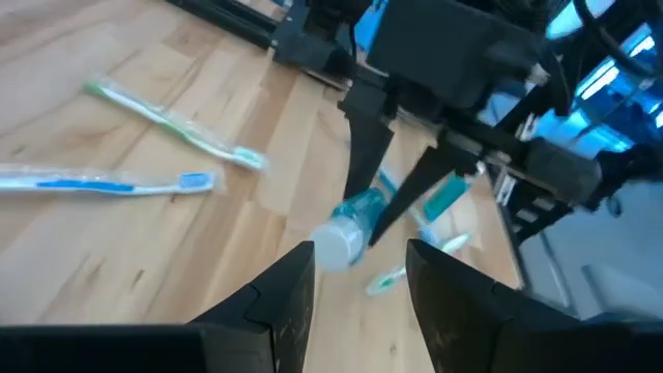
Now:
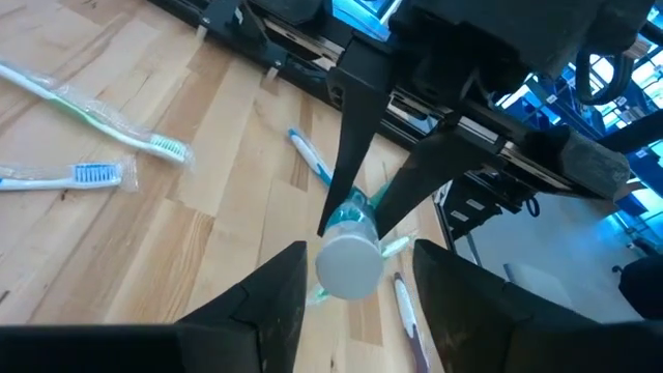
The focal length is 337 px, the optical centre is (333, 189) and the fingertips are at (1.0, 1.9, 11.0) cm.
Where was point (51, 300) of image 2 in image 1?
[169, 281]
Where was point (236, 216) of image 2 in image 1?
[304, 215]
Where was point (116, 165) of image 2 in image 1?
[210, 173]
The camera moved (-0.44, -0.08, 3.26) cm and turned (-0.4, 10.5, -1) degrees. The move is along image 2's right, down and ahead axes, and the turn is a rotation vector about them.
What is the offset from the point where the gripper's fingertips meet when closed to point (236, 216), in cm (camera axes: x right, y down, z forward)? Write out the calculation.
In image 1: (304, 215)
Lens distortion: small
Corrected for the turn = (304, 215) rotated by (0.4, -10.5, 1) degrees = (240, 212)
Parallax in x = 240 - 236 = 4 px, too small to triangulate
Estimated depth ≈ 30.3 cm
Right of the camera = (x - centre x) · depth / focal length = (236 - 333) · 30.3 / 337 = -8.7 cm
Down from the camera = (y - centre y) · depth / focal length = (216 - 189) · 30.3 / 337 = 2.4 cm
Offset = (right, down, depth) - fingertips = (-8.7, 2.4, 30.3) - (1.0, 1.9, 11.0) = (-9.7, 0.5, 19.3) cm
Would the fingertips close on that exact spot? no
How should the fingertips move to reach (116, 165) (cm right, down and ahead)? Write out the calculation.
In image 1: (210, 173)
Lens distortion: small, but there's too little parallax to triangulate reliably
Estimated depth ≈ 25.6 cm
Right of the camera ≈ -16.7 cm
Down from the camera ≈ -1.9 cm
Offset = (right, down, depth) - fingertips = (-16.7, -1.9, 25.6) - (1.0, 1.9, 11.0) = (-17.7, -3.8, 14.6) cm
Would the fingertips close on that exact spot? no
